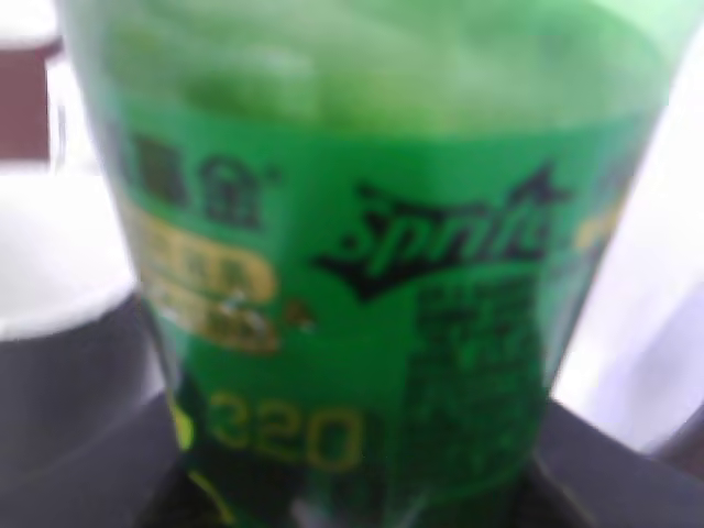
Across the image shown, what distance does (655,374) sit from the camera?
0.196 metres

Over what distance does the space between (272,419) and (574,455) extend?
38 millimetres

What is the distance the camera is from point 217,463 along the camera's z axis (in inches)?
2.79

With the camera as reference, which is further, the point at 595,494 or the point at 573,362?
the point at 573,362

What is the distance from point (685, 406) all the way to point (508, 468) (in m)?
0.149

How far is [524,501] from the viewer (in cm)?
6.1

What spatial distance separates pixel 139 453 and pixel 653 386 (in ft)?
0.596

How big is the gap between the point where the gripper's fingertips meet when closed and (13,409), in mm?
82

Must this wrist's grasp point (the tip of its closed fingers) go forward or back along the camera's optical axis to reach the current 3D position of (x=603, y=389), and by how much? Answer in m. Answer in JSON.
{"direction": "forward", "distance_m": 0.066}

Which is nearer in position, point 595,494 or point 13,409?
point 595,494

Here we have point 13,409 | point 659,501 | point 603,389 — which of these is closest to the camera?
point 659,501

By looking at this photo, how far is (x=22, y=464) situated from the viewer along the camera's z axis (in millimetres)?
137

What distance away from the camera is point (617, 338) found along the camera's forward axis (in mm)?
210

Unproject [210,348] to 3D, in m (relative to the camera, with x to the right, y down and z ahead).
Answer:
(-0.018, 0.013, 0.066)

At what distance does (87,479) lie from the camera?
0.211ft

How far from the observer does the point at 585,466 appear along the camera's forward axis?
0.216ft

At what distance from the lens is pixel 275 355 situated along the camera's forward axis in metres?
0.063

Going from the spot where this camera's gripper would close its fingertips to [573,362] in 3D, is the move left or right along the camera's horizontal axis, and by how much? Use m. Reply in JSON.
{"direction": "right", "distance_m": 0.082}

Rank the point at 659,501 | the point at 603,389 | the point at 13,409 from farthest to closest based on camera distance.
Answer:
the point at 603,389 → the point at 13,409 → the point at 659,501

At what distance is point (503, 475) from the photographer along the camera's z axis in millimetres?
67

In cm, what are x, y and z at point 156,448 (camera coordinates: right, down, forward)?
(-2.6, 2.7, 7.2)

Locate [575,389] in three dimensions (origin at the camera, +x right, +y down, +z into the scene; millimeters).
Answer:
(77, 50, 188)

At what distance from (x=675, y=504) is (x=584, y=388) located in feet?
0.465

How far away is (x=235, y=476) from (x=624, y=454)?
50 millimetres

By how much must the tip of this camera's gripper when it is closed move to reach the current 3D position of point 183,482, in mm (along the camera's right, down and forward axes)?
(-19, 3, -57)

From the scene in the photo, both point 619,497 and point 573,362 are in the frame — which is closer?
point 619,497
